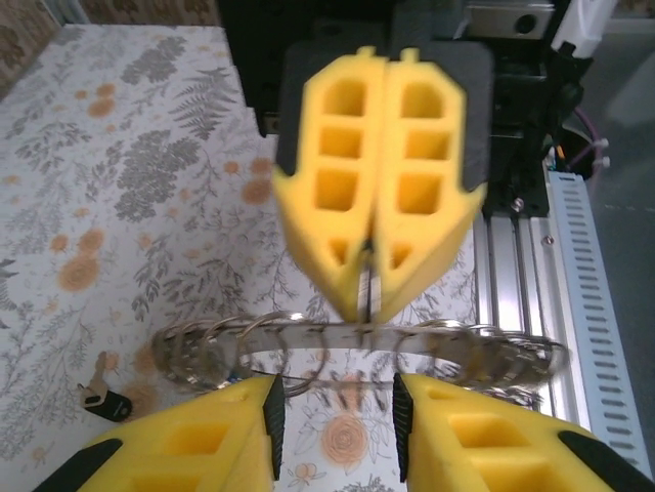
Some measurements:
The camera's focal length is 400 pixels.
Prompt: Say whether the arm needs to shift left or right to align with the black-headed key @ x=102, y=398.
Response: Left.

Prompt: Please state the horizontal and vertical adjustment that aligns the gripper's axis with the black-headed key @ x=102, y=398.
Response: 215 millimetres to the left and 215 millimetres down.

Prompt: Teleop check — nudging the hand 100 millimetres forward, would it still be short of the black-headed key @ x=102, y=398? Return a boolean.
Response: True

